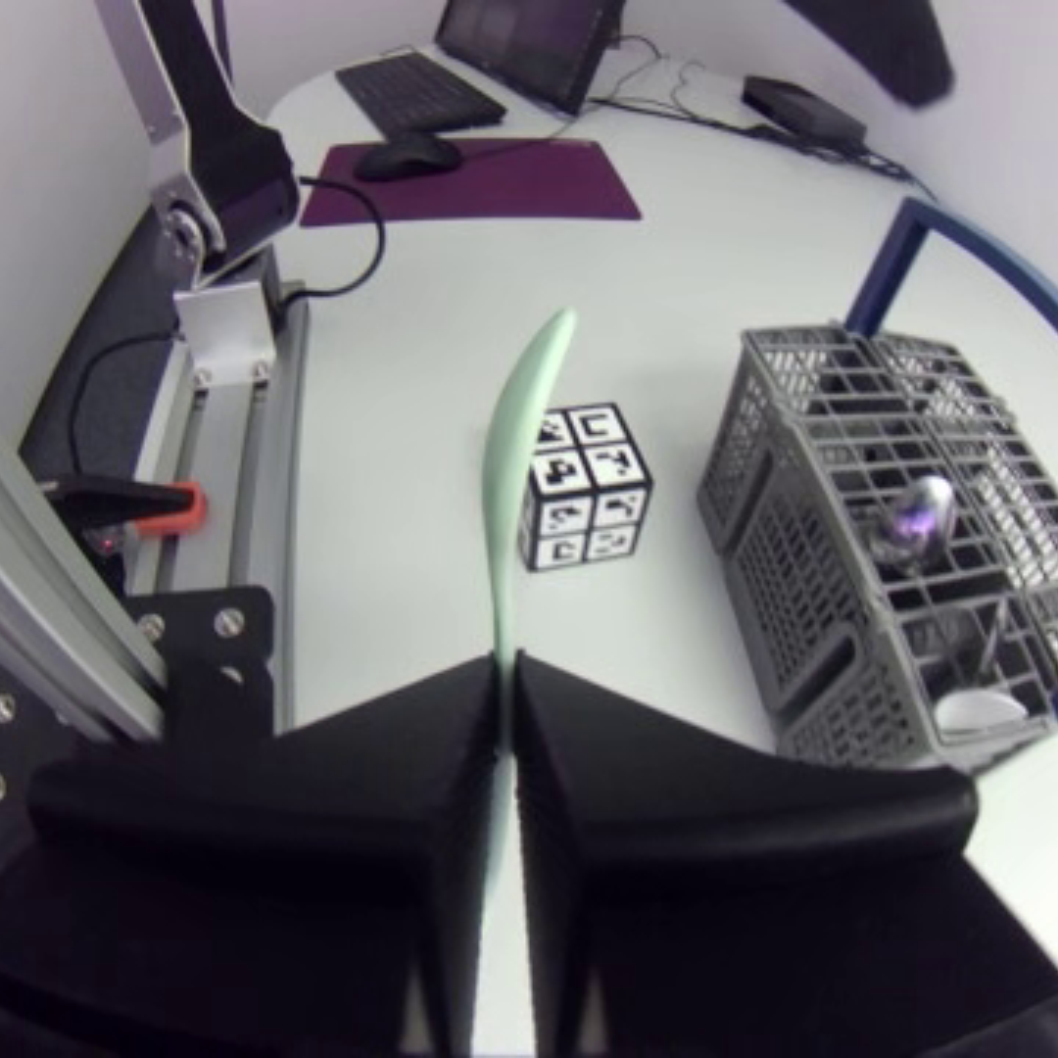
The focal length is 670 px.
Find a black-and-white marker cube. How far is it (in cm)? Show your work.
Pixel: (589, 480)
Edges: (575, 561), (604, 402)
Apparent size = √((604 - 575)² + (561 - 402)²) = 162 px
Actual size ≈ 8.5 cm
Distance = focal length × actual size / apparent size = 670 × 8.5 / 162 = 35.2 cm
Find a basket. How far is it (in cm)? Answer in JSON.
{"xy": [856, 412], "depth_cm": 28.8}
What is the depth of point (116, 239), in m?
1.89
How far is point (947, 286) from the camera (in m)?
0.63
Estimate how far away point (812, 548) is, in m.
0.26
